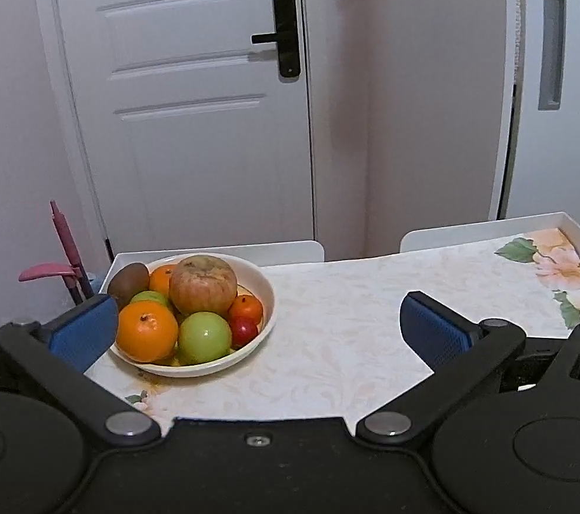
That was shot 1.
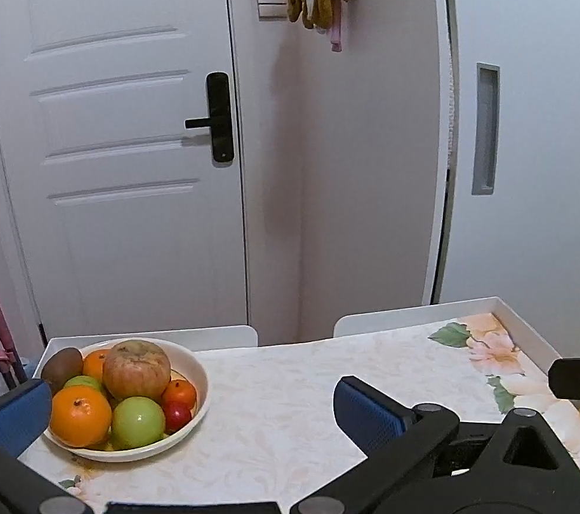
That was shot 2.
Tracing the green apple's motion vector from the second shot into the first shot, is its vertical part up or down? up
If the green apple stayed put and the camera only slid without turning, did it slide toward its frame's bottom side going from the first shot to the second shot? no
